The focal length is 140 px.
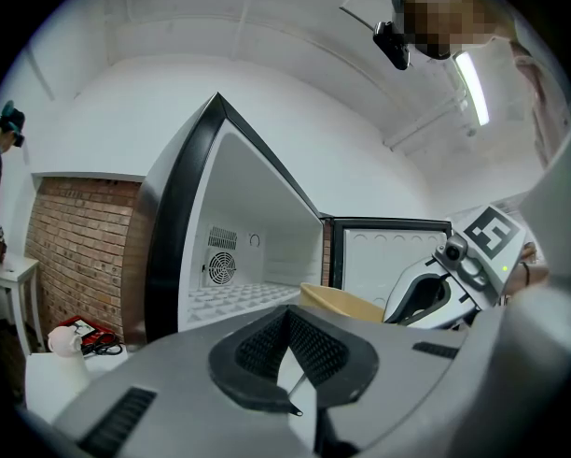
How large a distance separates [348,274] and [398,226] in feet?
0.682

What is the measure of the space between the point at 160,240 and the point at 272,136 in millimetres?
1040

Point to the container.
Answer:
(341, 301)

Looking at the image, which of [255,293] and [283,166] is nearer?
[283,166]

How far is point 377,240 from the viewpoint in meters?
0.365

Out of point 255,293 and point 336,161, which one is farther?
point 336,161

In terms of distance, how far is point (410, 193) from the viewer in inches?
65.86

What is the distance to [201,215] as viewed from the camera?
291 mm

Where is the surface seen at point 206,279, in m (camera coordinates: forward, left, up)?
(0.287, 0.181, -0.115)

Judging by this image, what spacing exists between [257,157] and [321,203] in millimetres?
838

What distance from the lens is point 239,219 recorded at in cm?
37.3

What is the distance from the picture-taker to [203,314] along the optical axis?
14.2 centimetres

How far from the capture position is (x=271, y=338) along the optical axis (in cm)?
7.7

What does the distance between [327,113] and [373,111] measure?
0.932 metres

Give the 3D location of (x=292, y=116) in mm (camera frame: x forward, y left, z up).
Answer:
(992, -60, 937)

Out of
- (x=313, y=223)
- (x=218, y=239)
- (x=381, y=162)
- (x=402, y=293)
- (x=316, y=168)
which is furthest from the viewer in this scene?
(x=381, y=162)

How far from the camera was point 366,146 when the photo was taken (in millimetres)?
1352

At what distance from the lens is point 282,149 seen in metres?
0.889
